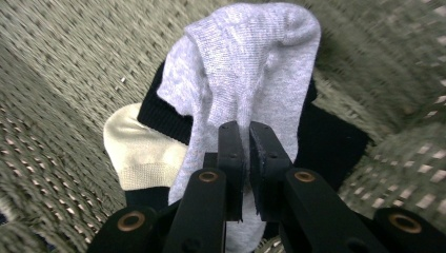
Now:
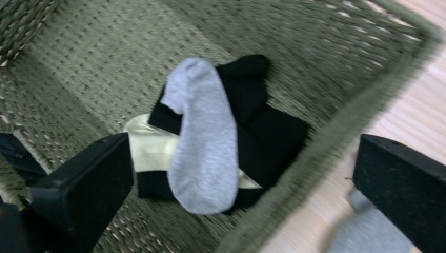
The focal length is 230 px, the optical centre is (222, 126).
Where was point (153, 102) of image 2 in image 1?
[144, 86]
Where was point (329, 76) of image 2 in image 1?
[407, 64]
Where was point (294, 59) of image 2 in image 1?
[355, 34]
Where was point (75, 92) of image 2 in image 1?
[33, 64]
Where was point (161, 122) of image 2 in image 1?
[157, 121]
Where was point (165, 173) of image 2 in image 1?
[165, 191]
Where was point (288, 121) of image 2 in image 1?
[340, 130]
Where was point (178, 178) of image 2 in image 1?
hidden
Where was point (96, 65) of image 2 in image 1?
[59, 25]
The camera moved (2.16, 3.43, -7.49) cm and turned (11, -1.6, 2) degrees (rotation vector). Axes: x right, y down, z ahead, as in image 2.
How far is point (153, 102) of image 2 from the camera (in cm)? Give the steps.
Match in image 1: (144, 86)
Lens distortion: small
Without the rotation = (144, 86) rotated by (-11, 1.6, -2) degrees = (152, 133)
Parallax in y = 133 - 102 = 31 px
Pixels from centre = 133 - 126 = 7 px
Depth = (focal length * move down - pixels from centre * move ahead) / parallax = (230 * 3.43 - 7 * (-7.49)) / 31 = (788.9 - (-52.43)) / 31 = 841.33 / 31 = 27.1 cm
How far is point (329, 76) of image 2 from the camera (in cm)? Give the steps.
Match in image 1: (407, 64)
Lens distortion: small
Without the rotation = (407, 64) rotated by (-11, 1.6, -2) degrees = (410, 102)
Parallax in x = 410 - 329 = 81 px
Pixels from centre = 410 - 222 = 188 px
Depth = (focal length * move right - pixels from centre * move ahead) / parallax = (230 * 2.16 - 188 * (-7.49)) / 81 = (496.8 - (-1408.12)) / 81 = 1904.92 / 81 = 23.5 cm
